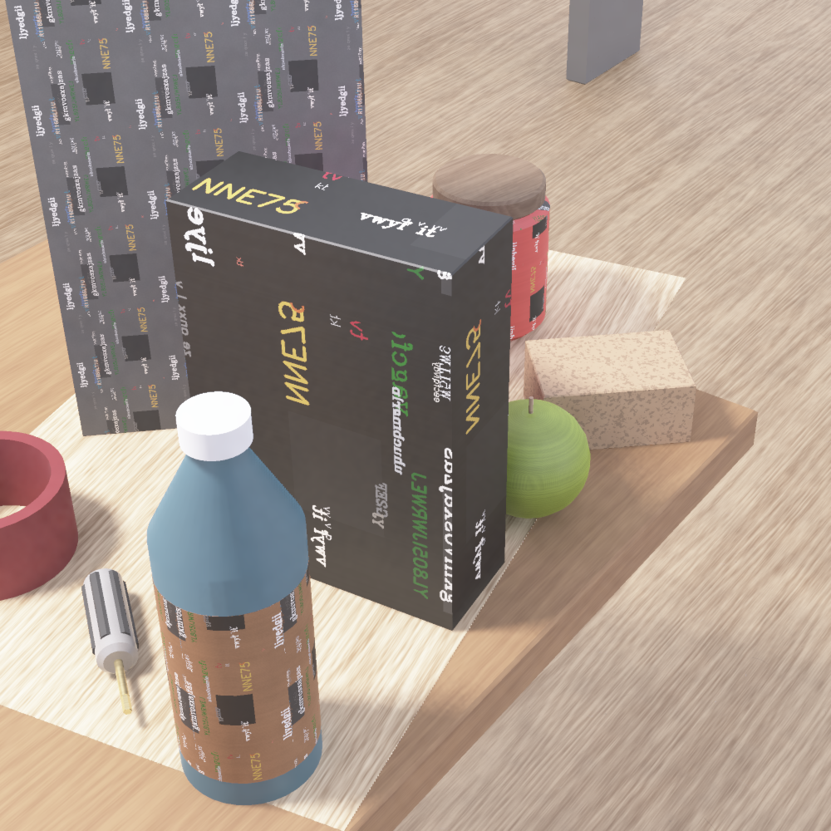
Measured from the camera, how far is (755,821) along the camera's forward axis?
1540 millimetres

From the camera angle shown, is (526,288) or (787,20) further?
(787,20)

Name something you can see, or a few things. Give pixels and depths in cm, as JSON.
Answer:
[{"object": "box", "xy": [360, 366], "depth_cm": 71.4}]

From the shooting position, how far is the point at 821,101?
9.851 ft

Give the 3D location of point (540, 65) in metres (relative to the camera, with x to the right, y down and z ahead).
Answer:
(0.265, -0.743, 3.178)

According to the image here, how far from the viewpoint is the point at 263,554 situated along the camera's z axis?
2.015 feet

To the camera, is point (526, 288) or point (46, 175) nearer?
point (46, 175)

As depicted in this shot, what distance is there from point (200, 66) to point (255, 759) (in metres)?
0.366

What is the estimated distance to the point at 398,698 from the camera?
0.743 metres

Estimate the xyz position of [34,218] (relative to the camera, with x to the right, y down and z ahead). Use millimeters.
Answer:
(-674, -349, 2647)

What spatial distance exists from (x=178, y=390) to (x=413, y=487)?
23.4cm

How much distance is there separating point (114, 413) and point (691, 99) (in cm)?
231.9

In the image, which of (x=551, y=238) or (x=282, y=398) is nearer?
(x=282, y=398)

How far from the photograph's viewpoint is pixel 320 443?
756 millimetres

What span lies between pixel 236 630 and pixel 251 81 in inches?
12.83

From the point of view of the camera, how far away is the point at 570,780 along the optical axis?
1.587m

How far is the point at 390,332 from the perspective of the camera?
69.3 centimetres

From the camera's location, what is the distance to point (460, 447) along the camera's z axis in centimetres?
72.1
